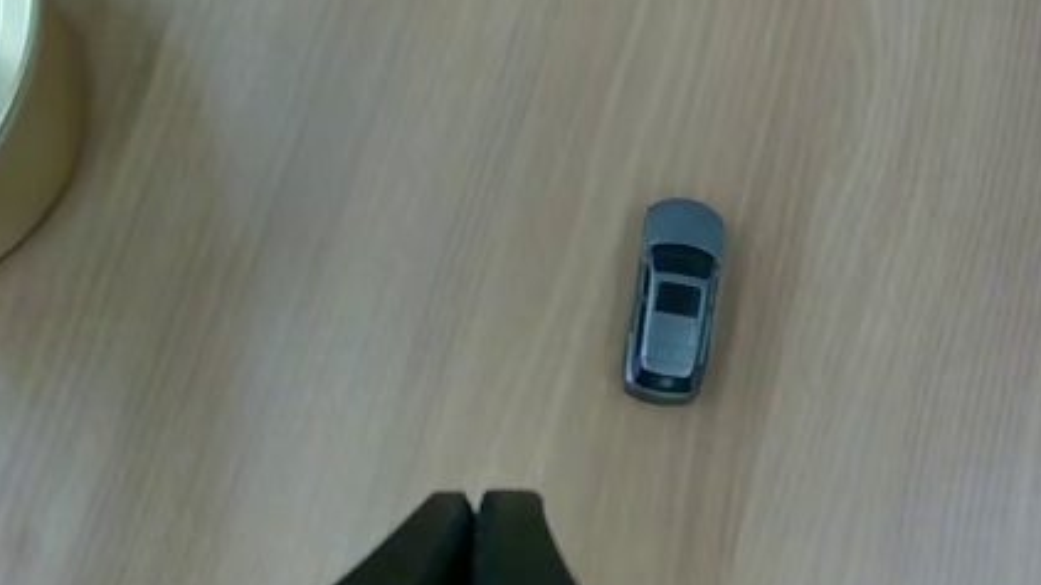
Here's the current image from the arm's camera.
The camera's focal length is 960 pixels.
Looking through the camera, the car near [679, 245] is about 31 cm away.
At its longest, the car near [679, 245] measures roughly 7 cm.
